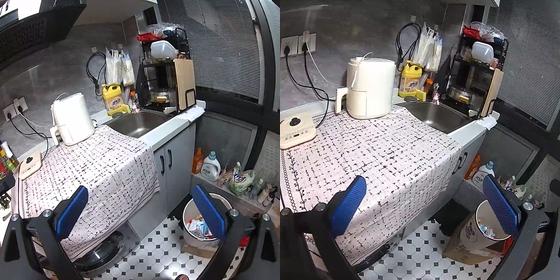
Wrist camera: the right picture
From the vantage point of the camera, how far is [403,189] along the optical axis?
0.380 meters

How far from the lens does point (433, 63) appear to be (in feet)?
2.980

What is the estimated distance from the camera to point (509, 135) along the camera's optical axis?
0.937m

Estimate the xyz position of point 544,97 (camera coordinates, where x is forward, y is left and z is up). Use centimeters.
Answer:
(69.3, -84.1, 28.2)

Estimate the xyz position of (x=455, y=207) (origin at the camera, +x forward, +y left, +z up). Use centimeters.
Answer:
(130.6, -33.9, -66.3)

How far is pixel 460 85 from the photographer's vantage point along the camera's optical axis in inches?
42.35

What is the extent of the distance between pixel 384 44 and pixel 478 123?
0.720 metres

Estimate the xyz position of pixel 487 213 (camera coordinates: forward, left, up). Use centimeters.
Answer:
(68.2, -37.5, -41.2)

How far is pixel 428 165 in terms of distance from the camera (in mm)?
463

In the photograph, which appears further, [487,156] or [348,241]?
[487,156]

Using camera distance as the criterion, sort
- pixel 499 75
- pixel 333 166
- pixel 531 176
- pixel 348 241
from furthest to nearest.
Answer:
pixel 531 176
pixel 499 75
pixel 333 166
pixel 348 241

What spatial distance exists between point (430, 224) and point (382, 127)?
102.1 centimetres

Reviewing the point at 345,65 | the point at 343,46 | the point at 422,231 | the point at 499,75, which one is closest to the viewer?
the point at 343,46

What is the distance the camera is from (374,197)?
329mm

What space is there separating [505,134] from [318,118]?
3.890 ft

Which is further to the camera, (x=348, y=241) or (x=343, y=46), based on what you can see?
(x=343, y=46)

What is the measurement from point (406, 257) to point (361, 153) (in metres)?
0.978

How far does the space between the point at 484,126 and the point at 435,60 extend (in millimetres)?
554

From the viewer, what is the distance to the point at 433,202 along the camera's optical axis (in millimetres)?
843

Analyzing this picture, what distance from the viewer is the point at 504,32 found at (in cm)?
70.0

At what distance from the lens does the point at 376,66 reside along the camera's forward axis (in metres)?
0.500

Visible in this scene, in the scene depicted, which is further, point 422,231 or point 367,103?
point 422,231

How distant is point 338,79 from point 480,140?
899 millimetres
